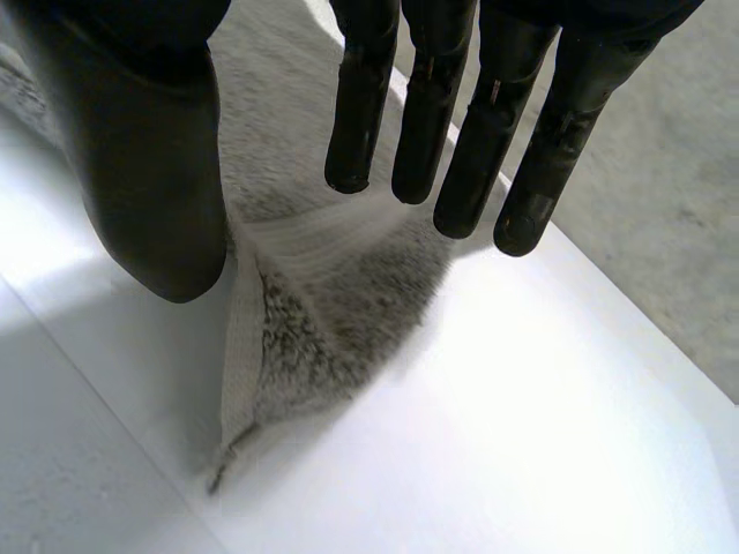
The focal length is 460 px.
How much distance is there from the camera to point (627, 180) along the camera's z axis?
0.52 m

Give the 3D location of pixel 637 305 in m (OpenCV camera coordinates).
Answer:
(0.336, 0.040, 0.557)

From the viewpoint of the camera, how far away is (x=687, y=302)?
0.53m

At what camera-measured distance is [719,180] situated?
483 millimetres

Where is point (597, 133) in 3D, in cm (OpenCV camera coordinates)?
(26.8, -16.2, 52.2)

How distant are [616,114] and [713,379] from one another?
33.8 cm

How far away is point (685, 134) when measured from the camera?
1.590 feet

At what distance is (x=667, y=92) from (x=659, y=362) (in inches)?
11.24

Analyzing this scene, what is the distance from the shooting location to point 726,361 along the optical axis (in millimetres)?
532

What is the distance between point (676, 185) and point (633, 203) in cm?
4.5

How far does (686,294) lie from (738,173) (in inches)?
5.62

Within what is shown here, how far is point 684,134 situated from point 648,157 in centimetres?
3.9

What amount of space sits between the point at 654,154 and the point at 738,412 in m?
0.31

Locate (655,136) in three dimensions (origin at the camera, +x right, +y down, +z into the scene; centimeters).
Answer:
(32.0, -15.1, 49.8)

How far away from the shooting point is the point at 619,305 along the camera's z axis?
51.3 cm

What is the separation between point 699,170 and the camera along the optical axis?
1.604ft

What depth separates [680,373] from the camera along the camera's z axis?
1.560 feet

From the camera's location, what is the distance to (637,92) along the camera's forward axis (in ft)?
1.61
